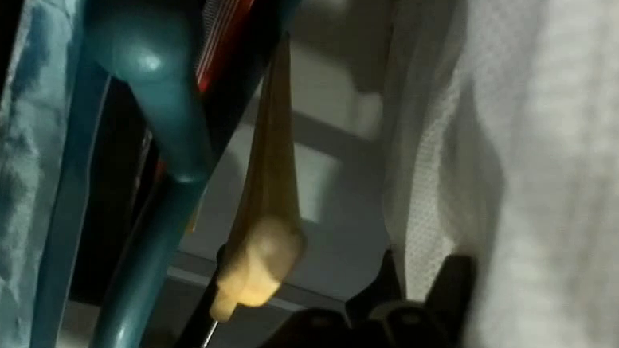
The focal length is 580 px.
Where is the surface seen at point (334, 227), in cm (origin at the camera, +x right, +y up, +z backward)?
(2.7, -5.9, -63.9)

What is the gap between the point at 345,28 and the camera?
0.59 meters

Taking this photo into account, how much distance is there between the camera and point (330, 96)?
598 millimetres

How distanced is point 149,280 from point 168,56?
4.52 inches

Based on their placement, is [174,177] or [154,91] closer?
[154,91]

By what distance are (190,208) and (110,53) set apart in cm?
10.0

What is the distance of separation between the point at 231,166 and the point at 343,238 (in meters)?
0.14

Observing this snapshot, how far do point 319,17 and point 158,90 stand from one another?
444 millimetres

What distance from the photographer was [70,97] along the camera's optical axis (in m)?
0.18

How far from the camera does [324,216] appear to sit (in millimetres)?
635

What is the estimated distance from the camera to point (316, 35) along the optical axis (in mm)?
588

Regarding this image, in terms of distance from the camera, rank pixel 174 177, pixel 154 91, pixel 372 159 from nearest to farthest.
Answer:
pixel 154 91, pixel 174 177, pixel 372 159

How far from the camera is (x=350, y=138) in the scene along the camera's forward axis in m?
0.61

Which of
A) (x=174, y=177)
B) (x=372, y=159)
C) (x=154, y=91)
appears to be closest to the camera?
(x=154, y=91)

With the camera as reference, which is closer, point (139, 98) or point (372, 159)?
point (139, 98)

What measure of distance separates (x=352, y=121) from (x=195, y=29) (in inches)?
18.00

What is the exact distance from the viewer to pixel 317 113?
1.972ft

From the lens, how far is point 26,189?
7.41 inches

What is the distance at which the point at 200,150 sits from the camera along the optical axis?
8.52 inches

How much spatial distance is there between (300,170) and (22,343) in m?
0.42

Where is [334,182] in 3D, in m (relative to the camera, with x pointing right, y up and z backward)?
(0.028, -0.010, -0.624)

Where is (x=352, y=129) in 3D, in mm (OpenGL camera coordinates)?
(45, 46, -608)

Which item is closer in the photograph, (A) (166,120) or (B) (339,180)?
(A) (166,120)
